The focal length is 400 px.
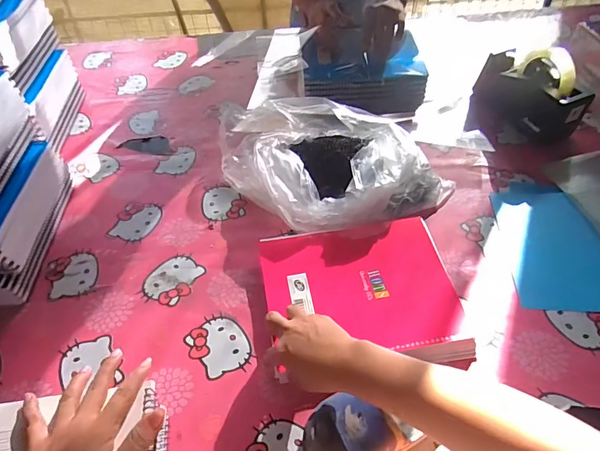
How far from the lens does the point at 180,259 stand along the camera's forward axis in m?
0.612

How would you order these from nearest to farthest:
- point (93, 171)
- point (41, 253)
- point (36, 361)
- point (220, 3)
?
point (36, 361), point (41, 253), point (93, 171), point (220, 3)

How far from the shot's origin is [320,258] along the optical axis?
0.577m

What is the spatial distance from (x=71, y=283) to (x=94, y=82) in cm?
55.4

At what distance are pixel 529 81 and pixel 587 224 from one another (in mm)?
294

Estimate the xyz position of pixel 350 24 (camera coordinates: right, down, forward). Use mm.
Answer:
(105, -416, 844)

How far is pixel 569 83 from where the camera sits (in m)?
0.707

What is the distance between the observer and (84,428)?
1.120ft

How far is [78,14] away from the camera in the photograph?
2.052m

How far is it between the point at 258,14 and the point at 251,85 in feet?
2.919

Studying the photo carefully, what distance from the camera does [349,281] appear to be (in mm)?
552

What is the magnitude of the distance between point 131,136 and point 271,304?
501mm

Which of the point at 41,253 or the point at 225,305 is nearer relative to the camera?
the point at 225,305

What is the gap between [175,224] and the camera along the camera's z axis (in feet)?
2.148

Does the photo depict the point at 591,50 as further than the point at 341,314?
Yes

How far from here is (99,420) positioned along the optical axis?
351mm

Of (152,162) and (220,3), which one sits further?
(220,3)

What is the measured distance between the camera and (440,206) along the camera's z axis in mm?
669

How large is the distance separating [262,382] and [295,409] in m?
0.051

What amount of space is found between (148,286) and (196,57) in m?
0.669

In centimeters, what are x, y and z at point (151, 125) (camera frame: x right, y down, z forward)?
(-30.7, -20.7, 83.5)

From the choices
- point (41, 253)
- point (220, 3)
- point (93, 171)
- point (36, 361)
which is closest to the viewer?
point (36, 361)

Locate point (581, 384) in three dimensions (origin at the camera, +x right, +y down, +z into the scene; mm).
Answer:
(339, 191, 481)
